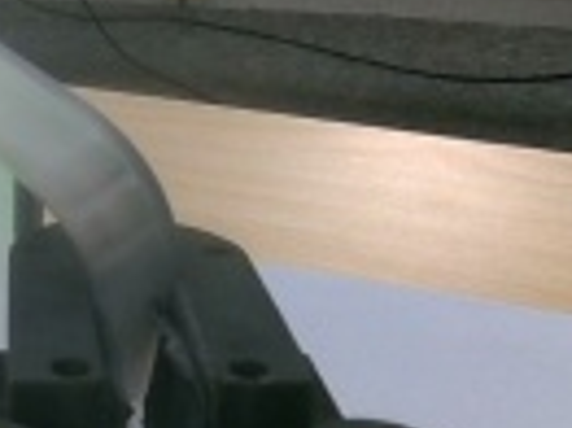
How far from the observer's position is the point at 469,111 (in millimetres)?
1510

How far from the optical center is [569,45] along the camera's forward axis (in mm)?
1632

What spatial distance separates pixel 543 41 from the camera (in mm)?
1632

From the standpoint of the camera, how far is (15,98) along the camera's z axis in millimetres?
82

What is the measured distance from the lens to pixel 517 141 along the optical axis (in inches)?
58.21

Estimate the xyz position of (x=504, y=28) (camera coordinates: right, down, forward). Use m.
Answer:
(0.326, -0.292, 1.645)

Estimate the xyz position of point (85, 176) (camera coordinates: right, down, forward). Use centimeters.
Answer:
(-1.7, -0.3, 8.1)

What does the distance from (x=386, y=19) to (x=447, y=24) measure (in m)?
0.094

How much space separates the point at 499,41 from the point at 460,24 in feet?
0.224

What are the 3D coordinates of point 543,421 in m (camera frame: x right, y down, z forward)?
(0.071, 0.060, 0.298)

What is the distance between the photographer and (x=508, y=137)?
1.481 metres

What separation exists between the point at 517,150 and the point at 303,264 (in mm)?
108

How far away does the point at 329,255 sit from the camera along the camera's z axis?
0.368m

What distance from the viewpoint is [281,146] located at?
0.405 meters

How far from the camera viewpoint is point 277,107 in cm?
147.0
